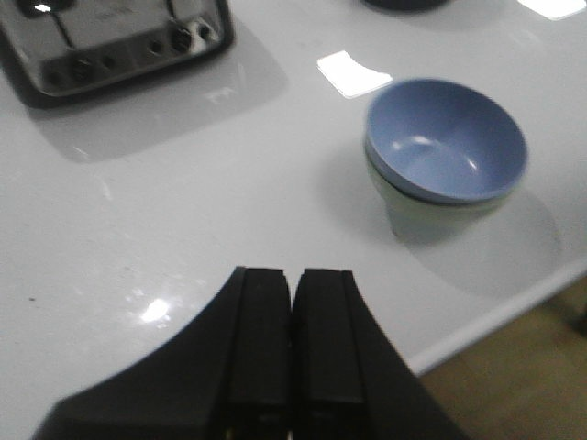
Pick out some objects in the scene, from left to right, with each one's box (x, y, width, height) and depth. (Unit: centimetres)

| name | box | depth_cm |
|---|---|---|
| silver toaster | [0, 0, 233, 98] | 47.9 |
| black round object | [70, 57, 24, 25] | 49.4 |
| black round object | [149, 40, 14, 15] | 51.8 |
| black round object | [171, 28, 22, 25] | 52.5 |
| black round object | [198, 25, 13, 15] | 53.6 |
| blue bowl | [367, 80, 160, 124] | 43.4 |

